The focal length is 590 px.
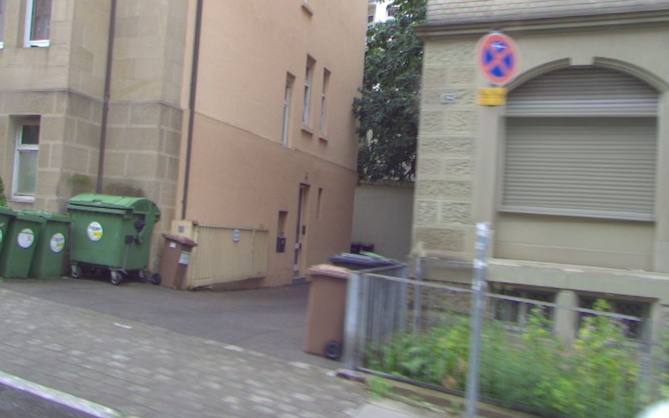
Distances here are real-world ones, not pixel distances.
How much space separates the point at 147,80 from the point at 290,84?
20.2 ft

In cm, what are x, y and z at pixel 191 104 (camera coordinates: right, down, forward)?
(-281, -196, 1134)

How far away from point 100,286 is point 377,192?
826 inches

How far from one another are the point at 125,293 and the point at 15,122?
4193mm

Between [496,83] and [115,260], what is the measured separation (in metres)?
6.84

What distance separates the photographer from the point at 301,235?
17.7m

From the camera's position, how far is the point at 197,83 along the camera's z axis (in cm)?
1165

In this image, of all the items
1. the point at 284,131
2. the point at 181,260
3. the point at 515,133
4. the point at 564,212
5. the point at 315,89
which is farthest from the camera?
the point at 315,89

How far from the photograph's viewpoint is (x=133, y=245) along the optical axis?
9.70 m

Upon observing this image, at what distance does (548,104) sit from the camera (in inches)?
341

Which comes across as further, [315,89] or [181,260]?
[315,89]

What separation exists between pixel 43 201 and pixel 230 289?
4.65m

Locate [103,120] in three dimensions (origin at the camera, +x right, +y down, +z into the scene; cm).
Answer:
(-434, -159, 1080)

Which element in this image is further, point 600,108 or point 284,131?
point 284,131

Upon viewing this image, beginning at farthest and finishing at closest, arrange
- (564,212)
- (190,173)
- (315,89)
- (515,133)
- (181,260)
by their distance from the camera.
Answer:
(315,89), (190,173), (181,260), (515,133), (564,212)

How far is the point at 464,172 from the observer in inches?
346

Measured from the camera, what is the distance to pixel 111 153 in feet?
35.3

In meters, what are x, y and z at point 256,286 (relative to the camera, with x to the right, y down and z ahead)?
(-1.94, 1.86, 14.51)

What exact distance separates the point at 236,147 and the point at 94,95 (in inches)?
136

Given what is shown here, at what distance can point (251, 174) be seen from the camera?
13916 millimetres

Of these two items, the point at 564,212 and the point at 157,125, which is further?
the point at 157,125

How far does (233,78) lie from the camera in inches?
512

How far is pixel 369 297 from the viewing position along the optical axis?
6082mm
